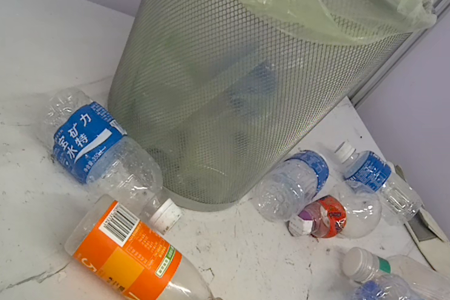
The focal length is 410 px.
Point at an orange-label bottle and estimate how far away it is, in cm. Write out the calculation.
Position in the image: (123, 251)
Opposite edges: (94, 228), (166, 284)
Apparent span = √((166 − 94)² + (284 − 228)²) = 91 px
True span ≈ 7.4 cm
Distance = focal length × true span ÷ apparent span = 410 × 7.4 ÷ 91 = 33.3 cm
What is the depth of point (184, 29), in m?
0.349
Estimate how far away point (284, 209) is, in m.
0.529
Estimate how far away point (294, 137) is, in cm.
42.2
